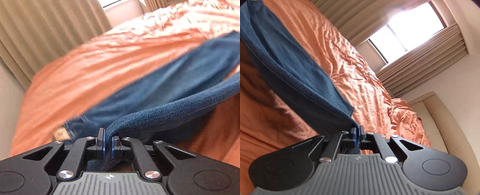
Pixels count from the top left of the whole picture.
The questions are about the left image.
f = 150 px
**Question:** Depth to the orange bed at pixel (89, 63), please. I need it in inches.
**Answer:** Roughly 30.3 in.

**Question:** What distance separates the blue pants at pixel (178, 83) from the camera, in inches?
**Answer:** Roughly 16.8 in.

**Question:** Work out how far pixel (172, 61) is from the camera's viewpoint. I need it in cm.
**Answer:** Roughly 53.0 cm.

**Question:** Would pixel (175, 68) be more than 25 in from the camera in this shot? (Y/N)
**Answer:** N.

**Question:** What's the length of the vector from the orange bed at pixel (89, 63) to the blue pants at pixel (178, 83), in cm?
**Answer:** Roughly 50.6 cm.

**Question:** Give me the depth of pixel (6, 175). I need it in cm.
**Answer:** Roughly 4.5 cm.

